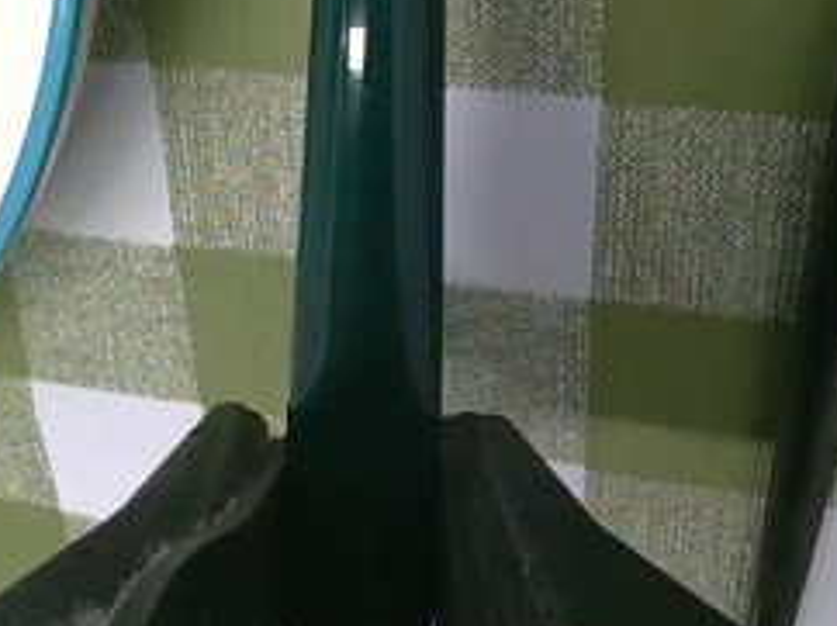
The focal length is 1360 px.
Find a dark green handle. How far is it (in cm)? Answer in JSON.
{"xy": [357, 572], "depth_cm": 12.0}
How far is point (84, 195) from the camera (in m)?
0.163
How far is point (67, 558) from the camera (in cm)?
9.1
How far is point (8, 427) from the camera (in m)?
0.189
